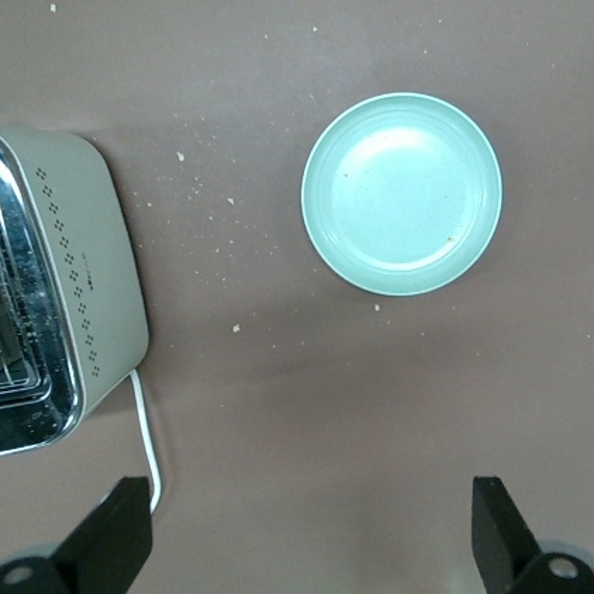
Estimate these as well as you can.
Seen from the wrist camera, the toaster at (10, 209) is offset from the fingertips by 22 cm left.
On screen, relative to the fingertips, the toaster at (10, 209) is higher.
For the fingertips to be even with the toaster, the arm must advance 22 cm.
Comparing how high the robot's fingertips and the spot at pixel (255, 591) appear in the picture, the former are higher.
